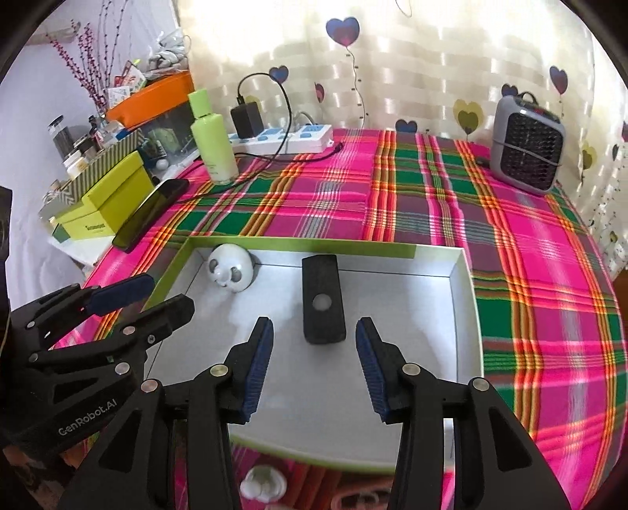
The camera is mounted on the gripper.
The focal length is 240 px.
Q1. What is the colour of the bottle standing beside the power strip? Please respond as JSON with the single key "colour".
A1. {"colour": "light green"}

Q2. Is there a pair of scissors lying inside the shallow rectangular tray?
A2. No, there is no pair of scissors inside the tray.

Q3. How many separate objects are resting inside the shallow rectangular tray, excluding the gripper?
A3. Two objects

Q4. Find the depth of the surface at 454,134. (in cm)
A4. 38.2 cm

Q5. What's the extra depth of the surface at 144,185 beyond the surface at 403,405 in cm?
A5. 32.0 cm

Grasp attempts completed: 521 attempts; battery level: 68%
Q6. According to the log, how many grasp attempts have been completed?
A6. 521 attempts

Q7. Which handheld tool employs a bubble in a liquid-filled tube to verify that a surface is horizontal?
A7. A spirit level

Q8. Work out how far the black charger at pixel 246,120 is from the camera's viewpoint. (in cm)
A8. 36.8 cm

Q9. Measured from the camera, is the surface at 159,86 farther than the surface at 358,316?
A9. Yes

